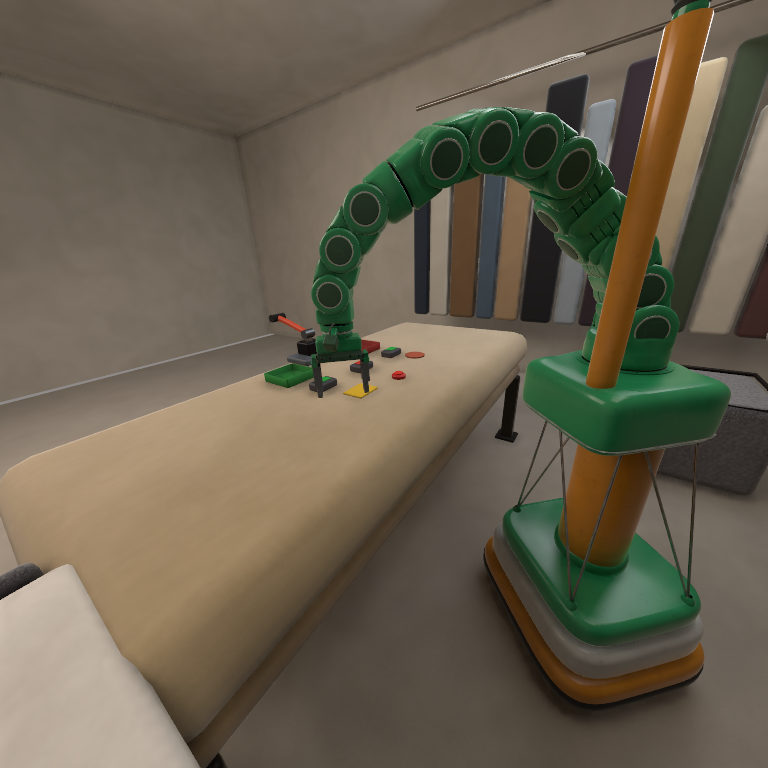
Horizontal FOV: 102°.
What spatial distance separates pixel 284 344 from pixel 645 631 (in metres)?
4.468

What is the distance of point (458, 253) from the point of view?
255.2cm

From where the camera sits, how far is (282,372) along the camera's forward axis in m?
1.256

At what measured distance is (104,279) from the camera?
11.135 feet

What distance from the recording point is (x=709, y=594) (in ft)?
3.521

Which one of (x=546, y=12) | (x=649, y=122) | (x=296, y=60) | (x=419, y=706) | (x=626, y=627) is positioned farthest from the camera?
(x=296, y=60)

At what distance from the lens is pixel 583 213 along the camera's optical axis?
0.611 m

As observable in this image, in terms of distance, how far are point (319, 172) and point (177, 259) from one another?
6.842ft

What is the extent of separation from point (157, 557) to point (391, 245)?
11.388 feet

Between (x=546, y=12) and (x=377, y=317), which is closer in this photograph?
(x=546, y=12)

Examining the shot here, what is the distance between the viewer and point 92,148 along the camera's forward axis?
313.6 cm

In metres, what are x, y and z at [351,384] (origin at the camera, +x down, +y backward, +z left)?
(0.002, -1.137, 0.119)

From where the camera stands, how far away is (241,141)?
4172 mm

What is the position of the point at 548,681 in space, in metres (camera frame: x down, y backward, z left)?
(0.780, -0.813, -0.431)

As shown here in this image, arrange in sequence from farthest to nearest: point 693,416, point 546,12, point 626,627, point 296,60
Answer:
1. point 296,60
2. point 546,12
3. point 626,627
4. point 693,416

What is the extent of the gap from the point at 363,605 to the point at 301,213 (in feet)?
14.043

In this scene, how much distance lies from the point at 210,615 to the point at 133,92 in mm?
4628

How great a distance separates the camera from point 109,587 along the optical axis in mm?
455

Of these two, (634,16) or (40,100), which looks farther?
(40,100)

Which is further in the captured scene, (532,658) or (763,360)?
(763,360)

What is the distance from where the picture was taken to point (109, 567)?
19.03 inches

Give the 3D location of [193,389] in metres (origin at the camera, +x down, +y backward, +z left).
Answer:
(0.054, -3.042, 1.869)

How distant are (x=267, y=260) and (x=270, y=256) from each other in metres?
0.103
